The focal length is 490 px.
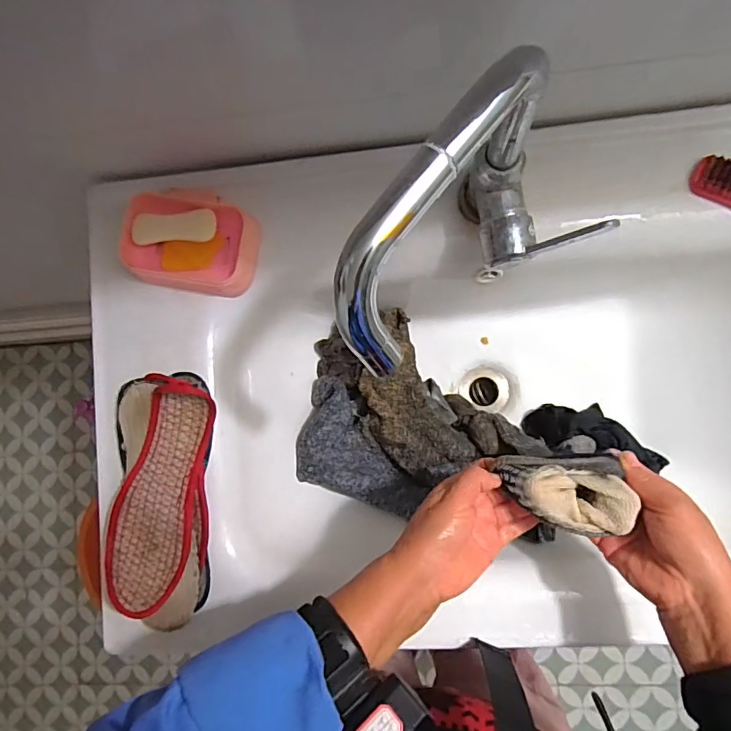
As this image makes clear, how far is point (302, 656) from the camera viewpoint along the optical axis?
28.5 cm

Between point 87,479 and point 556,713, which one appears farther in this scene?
point 556,713

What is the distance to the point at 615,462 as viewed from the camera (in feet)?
1.23

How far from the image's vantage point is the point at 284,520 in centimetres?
52.4

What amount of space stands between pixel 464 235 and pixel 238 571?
39.4 centimetres

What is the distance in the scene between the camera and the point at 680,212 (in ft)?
1.50

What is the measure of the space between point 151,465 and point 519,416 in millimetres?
404

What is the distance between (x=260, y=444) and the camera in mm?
524

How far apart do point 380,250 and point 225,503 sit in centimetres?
33.6

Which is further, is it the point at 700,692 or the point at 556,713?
the point at 556,713

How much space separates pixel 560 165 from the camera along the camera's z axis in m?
0.49

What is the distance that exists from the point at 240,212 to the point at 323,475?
0.28 metres

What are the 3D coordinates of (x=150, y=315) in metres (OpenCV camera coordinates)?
(-0.216, -0.049, 0.496)

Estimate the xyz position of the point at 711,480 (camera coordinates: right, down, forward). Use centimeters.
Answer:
(35.3, 11.8, 50.3)

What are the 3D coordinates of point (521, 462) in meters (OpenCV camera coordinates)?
(0.119, 0.075, 0.375)

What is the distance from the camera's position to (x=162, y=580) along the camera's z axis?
446 millimetres

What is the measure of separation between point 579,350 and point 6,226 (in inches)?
65.87

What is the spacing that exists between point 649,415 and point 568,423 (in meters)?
0.11

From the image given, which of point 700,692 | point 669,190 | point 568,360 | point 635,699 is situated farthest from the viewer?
point 568,360

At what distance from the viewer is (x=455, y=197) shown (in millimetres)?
471

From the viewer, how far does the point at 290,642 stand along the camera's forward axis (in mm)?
292

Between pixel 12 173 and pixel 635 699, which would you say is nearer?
pixel 635 699

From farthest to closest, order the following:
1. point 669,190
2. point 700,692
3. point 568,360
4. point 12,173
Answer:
point 12,173 > point 568,360 > point 669,190 > point 700,692
